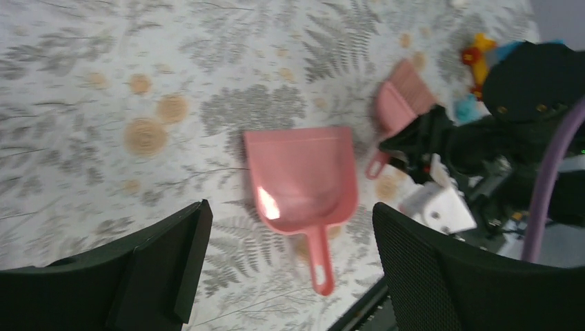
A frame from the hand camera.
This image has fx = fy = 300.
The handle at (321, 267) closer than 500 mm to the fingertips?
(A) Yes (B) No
(A)
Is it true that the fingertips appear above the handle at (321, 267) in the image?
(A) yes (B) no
(A)
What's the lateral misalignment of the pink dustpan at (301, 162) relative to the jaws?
Right: 1.2 cm.
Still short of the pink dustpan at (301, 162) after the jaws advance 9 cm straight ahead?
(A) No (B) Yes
(B)
